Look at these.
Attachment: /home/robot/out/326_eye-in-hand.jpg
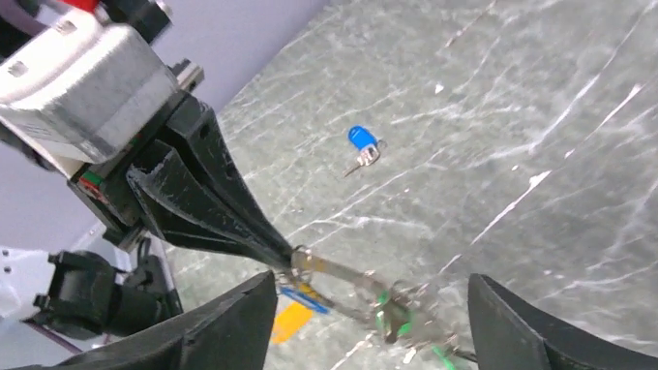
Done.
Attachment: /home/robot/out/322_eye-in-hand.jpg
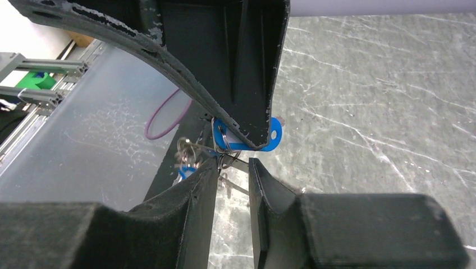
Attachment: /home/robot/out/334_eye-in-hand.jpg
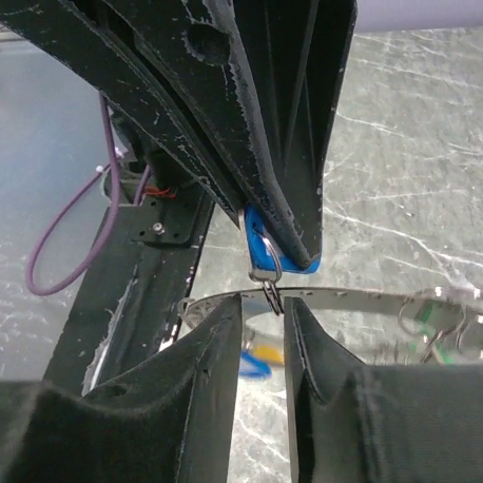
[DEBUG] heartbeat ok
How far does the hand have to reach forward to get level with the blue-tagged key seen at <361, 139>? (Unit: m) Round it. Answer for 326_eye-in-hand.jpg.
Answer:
Roughly 0.34 m.
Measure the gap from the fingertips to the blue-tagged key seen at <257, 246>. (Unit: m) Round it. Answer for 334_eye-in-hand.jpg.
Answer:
roughly 0.03 m
